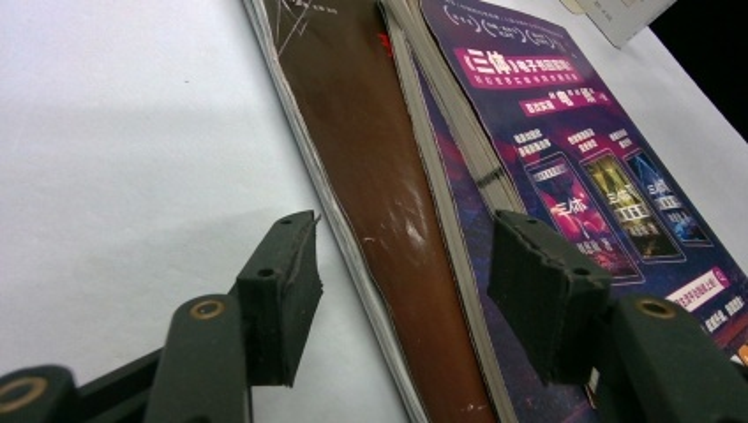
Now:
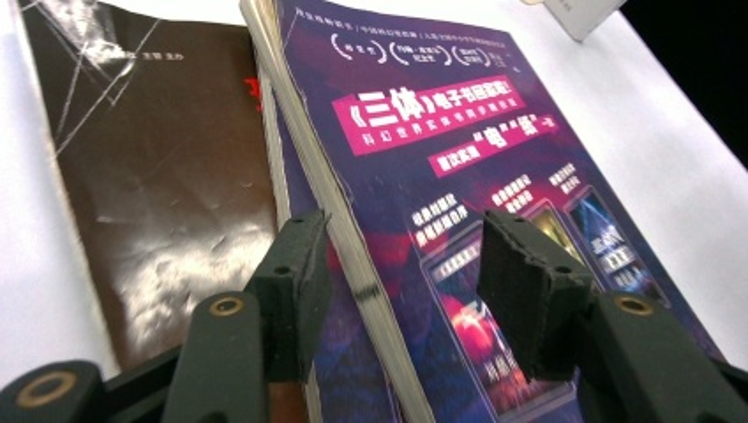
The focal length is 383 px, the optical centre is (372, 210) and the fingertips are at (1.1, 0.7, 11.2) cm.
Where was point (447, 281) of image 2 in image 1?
[543, 183]
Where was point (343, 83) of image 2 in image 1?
[456, 39]
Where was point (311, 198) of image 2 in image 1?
[440, 114]
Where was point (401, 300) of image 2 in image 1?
[516, 183]
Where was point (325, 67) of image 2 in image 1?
[444, 26]
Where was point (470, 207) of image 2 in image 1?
[552, 141]
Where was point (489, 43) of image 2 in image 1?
[552, 32]
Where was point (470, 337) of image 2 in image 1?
[563, 223]
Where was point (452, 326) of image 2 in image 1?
[550, 212]
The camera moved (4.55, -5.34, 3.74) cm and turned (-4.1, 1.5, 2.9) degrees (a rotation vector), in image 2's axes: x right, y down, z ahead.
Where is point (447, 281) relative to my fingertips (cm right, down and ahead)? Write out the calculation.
In image 1: (543, 183)
Lens distortion: small
With the camera's turn undone = (543, 183) rotated by (4.1, -1.5, -2.9) degrees = (530, 147)
Shift in y = 147 − 281 = -134 px
Pixels from centre = 147 − 210 = -63 px
Depth = (focal length × move down − pixels from centre × move ahead) ÷ shift = (383 × (-5.34) − (-63) × 3.74) ÷ (-134) = (-2045.22 − (-235.62)) ÷ (-134) = -1809.6 ÷ (-134) = 13.5 cm
Right of the camera = (x − centre x) × depth ÷ focal length = (447 − 372) × 13.5 ÷ 383 = 2.6 cm
Down from the camera = (y − centre y) × depth ÷ focal length = (281 − 210) × 13.5 ÷ 383 = 2.5 cm
From the fingertips = (right, down, depth) − fingertips = (2.6, 2.5, 13.5) − (1.1, 0.7, 11.2) = (1.5, 1.8, 2.3) cm
Would closing now pinch that exact spot? no
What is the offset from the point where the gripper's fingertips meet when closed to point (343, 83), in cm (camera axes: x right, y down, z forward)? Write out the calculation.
In image 1: (456, 39)
Lens distortion: small
With the camera's turn undone = (456, 39) rotated by (4.1, -1.5, -2.9) degrees = (439, 2)
Shift in x = 439 − 343 = 96 px
Pixels from centre = 439 − 372 = 67 px
Depth = (focal length × move right − pixels from centre × move ahead) ÷ shift = (383 × 4.55 − 67 × 3.74) ÷ 96 = (1742.65 − 250.58) ÷ 96 = 1492.07 ÷ 96 = 15.5 cm
Right of the camera = (x − centre x) × depth ÷ focal length = (343 − 372) × 15.5 ÷ 383 = -1.2 cm
Down from the camera = (y − centre y) × depth ÷ focal length = (83 − 210) × 15.5 ÷ 383 = -5.1 cm
From the fingertips = (right, down, depth) − fingertips = (-1.2, -5.1, 15.5) − (1.1, 0.7, 11.2) = (-2.3, -5.8, 4.3) cm
Would closing now pinch that exact spot? no
